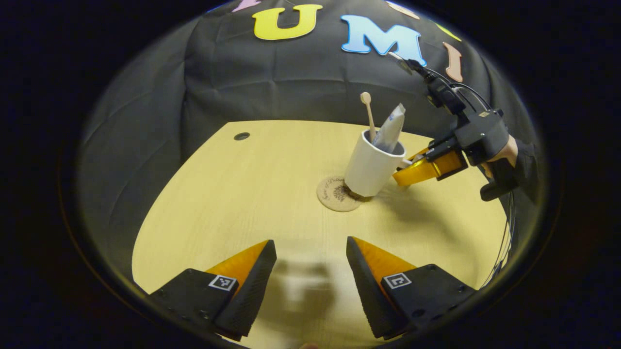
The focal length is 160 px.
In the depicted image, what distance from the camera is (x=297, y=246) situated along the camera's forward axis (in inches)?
8.90

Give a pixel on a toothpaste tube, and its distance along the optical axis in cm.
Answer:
(390, 128), 19.6 cm

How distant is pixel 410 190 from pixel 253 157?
0.41 m

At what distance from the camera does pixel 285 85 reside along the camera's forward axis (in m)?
0.52

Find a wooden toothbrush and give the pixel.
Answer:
[368,114]

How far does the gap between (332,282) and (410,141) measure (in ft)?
1.95

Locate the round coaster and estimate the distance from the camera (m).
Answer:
(335, 194), 0.305 m

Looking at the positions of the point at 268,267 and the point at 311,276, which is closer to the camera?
the point at 268,267

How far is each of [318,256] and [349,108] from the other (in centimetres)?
61.6

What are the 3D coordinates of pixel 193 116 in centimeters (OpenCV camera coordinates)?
(-60.2, -35.5, 57.3)

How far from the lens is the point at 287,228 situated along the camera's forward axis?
251 millimetres

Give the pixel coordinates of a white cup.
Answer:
(371, 167)

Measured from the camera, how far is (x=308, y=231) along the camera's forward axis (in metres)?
0.25

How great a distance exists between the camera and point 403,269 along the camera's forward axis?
3.08 inches

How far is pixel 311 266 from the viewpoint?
200mm

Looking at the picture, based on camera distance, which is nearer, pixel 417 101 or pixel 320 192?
pixel 320 192

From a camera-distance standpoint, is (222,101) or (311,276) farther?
(222,101)

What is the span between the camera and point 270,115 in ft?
2.04

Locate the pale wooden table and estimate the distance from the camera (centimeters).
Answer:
(243,194), 30.1 centimeters

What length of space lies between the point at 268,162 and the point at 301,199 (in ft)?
0.49

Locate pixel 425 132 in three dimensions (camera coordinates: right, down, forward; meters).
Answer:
(0.578, -0.257, 0.591)

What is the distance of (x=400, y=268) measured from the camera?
80 mm
